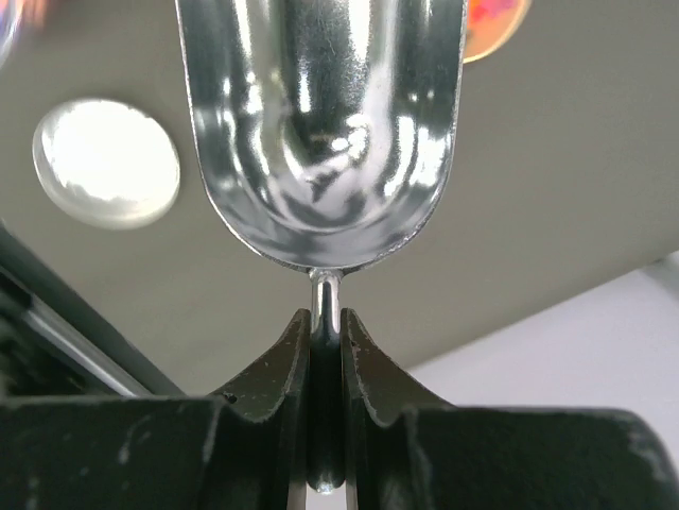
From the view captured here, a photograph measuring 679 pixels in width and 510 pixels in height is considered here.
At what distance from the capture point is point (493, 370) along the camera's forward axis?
60.3 centimetres

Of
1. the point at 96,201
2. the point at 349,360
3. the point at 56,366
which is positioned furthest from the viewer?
the point at 56,366

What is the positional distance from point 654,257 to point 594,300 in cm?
10.2

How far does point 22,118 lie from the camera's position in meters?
0.252

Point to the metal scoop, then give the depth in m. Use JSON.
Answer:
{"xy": [319, 118], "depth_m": 0.095}

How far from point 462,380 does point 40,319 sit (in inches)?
20.38

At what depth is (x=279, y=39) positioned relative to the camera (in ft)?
0.286

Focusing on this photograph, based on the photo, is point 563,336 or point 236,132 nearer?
point 236,132

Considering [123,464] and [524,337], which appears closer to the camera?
[123,464]

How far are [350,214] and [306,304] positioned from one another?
0.342 metres

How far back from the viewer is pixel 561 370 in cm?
58.2

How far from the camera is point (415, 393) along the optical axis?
7.9 cm

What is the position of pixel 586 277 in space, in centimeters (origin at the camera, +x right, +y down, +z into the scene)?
(35.2, 2.7, 58.8)

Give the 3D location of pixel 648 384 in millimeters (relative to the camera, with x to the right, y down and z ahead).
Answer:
(410, 166, 545)

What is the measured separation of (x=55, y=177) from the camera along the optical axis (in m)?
0.277

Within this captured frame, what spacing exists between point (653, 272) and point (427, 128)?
28.35 inches

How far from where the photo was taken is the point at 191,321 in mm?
406

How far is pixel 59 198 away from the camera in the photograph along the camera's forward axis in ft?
0.944
